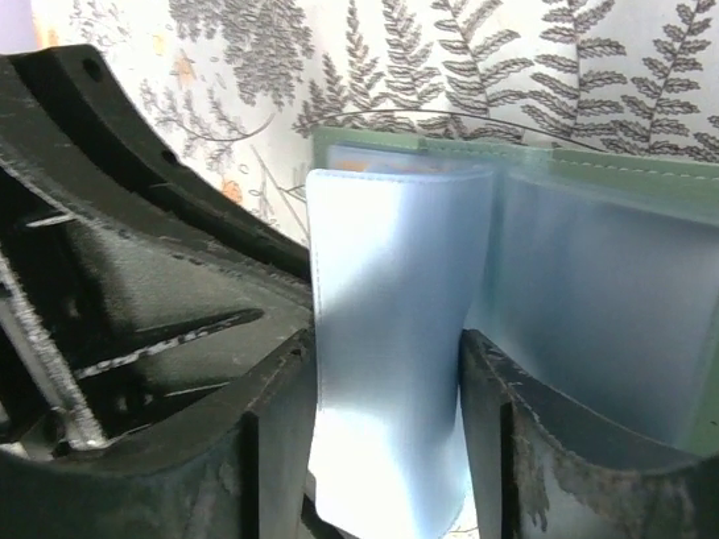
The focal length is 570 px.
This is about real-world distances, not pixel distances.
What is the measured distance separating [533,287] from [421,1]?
0.283 ft

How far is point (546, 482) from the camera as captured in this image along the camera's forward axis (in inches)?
2.65

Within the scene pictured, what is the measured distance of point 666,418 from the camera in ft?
0.380

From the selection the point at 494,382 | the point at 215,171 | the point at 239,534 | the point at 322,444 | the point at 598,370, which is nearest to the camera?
the point at 239,534

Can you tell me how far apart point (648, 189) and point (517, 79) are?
0.148 ft

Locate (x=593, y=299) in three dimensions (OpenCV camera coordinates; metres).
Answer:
(0.052, 0.007, 0.123)

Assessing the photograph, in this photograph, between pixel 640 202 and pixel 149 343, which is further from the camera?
pixel 149 343

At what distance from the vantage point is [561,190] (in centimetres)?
12.4

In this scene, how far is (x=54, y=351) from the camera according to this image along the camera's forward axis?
142 millimetres

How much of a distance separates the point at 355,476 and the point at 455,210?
73 millimetres

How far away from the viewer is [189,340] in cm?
15.0

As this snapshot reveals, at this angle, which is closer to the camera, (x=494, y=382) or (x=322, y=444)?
(x=494, y=382)

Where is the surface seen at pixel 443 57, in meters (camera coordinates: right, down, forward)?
(0.023, -0.059, 0.156)

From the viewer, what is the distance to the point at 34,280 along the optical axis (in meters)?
0.139

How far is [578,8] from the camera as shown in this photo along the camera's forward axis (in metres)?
0.125

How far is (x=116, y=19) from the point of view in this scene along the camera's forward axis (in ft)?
1.046

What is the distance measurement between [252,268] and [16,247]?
5.4 cm

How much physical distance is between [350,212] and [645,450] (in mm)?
72

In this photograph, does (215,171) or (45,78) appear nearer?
(45,78)

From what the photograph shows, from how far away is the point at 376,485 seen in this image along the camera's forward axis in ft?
0.466

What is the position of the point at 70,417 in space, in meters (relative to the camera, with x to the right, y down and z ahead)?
(-0.075, 0.038, 0.151)

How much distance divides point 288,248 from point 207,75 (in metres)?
0.130

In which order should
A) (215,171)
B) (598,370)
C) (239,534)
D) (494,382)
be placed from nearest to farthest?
1. (239,534)
2. (494,382)
3. (598,370)
4. (215,171)
